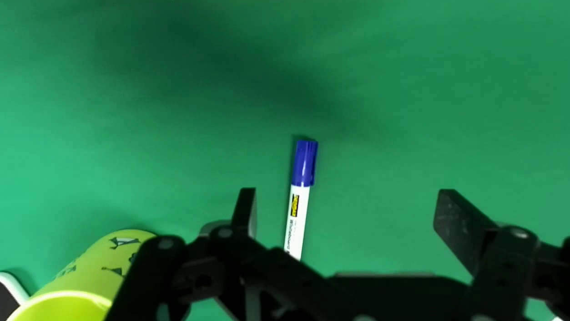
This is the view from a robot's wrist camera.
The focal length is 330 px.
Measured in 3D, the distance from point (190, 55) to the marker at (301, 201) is 5.8 inches.
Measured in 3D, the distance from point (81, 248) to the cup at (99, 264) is 2.9 inches.
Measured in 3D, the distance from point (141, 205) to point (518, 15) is 13.8 inches.
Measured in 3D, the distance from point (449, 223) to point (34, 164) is 11.7 inches.
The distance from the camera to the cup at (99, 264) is 8.8 inches.
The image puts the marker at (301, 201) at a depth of 10.9 inches.
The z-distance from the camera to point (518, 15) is 10.9 inches.
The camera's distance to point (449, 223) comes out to 5.8 inches.
